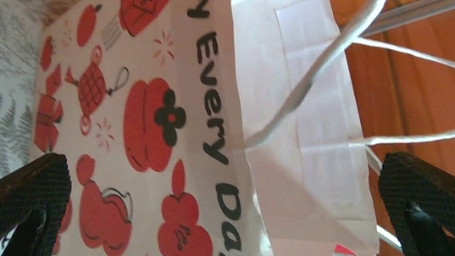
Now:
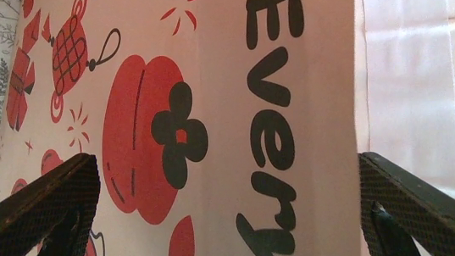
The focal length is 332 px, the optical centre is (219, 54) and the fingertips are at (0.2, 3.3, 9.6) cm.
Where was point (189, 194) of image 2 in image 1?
[178, 146]
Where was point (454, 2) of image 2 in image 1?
[331, 29]
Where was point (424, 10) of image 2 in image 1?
[316, 35]
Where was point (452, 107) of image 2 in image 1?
[338, 92]
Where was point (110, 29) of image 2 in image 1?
[121, 68]
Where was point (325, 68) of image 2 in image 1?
[225, 66]
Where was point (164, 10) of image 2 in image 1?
[154, 52]
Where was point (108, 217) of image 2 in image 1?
[132, 179]
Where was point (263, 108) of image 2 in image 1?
[208, 89]
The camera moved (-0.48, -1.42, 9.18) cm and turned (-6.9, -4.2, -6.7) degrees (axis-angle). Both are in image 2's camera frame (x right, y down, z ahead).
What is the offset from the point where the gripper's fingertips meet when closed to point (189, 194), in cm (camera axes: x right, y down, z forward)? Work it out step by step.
Match in image 1: (178, 146)
Lens distortion: small
With the camera's turn undone = (178, 146) rotated by (6.9, 4.2, 6.7) degrees = (195, 100)
Disparity in y = 100 - 194 = -94 px
Pixels from centre = 100 - 54 = 46 px
Depth = (focal length · move down - pixels from centre · move ahead) / disparity = (332 · (-1.42) - 46 · 9.18) / (-94) = (-471.44 - 422.28) / (-94) = -893.72 / (-94) = 9.5 cm
Right of the camera = (x - centre x) · depth / focal length = (189 - 219) · 9.5 / 332 = -0.9 cm
Down from the camera = (y - centre y) · depth / focal length = (194 - 54) · 9.5 / 332 = 4.0 cm
From the fingertips = (right, down, depth) - fingertips = (-0.9, 4.0, 9.5) - (0.2, 3.3, 9.6) = (-1.1, 0.7, -0.1) cm
Between the fingers? yes
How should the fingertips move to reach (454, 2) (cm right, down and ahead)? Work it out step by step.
Match in image 1: (331, 29)
Lens distortion: small
With the camera's turn undone = (331, 29) rotated by (6.9, 4.2, 6.7) degrees = (365, 2)
Disparity in x = 365 - 454 = -89 px
Pixels from centre = 365 - 219 = 146 px
Depth = (focal length · move right - pixels from centre · move ahead) / disparity = (332 · (-0.48) - 146 · 9.18) / (-89) = (-159.36 - 1340.28) / (-89) = -1499.64 / (-89) = 16.8 cm
Right of the camera ≈ 12.1 cm
Down from the camera ≈ -2.6 cm
From the fingertips = (right, down, depth) - fingertips = (12.1, -2.6, 16.8) - (0.2, 3.3, 9.6) = (11.9, -5.9, 7.2) cm
Between the fingers? no
